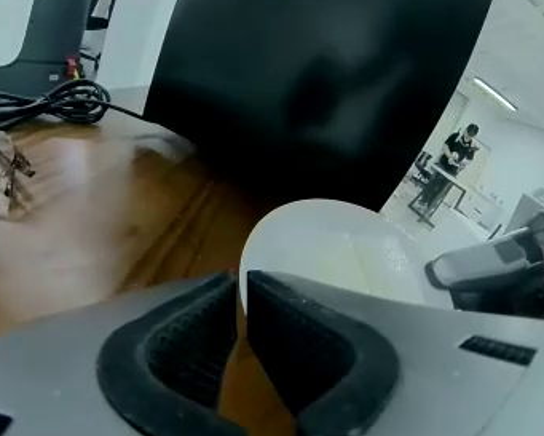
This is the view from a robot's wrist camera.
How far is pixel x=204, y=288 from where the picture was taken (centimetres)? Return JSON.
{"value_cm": 9.6}
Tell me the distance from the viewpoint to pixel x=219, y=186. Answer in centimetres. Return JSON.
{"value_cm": 34.8}
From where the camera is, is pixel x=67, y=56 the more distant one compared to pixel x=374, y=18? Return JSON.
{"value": true}
